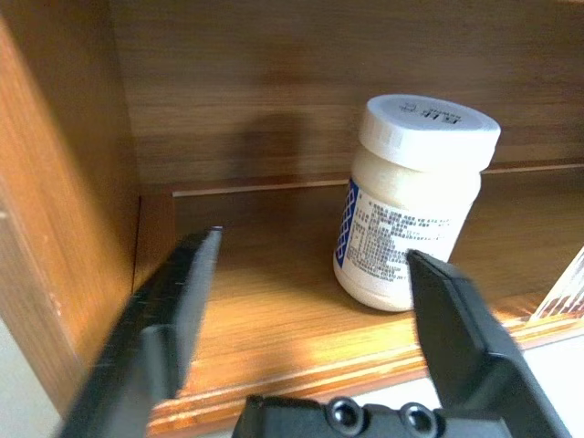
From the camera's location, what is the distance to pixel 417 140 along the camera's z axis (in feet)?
0.448

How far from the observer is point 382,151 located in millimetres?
145

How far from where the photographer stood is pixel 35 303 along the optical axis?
0.253 ft

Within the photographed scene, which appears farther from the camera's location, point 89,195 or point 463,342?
point 89,195

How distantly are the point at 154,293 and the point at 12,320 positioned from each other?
0.108 feet

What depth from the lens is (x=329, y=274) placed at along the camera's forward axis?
205mm

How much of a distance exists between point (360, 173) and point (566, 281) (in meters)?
0.121

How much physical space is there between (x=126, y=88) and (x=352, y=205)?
0.157 m

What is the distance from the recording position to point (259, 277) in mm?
200

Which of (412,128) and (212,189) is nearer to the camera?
(412,128)

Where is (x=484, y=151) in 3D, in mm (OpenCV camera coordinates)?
(77, -28, 142)

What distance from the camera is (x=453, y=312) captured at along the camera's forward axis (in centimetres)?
8.4

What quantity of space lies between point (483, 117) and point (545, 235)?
0.153 metres

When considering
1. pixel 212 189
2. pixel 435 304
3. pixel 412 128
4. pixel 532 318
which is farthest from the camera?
pixel 212 189

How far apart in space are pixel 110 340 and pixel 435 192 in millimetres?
126

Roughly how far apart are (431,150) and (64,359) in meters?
0.136

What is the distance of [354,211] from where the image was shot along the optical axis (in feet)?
0.563

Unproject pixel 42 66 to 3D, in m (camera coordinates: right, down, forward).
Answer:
(-0.058, -0.036, 0.082)

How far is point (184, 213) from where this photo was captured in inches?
9.74

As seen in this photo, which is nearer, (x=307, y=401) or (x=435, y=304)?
(x=307, y=401)

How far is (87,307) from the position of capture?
101mm

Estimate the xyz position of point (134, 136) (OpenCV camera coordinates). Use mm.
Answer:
(-105, -56, 238)

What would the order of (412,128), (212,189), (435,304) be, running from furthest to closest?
(212,189), (412,128), (435,304)
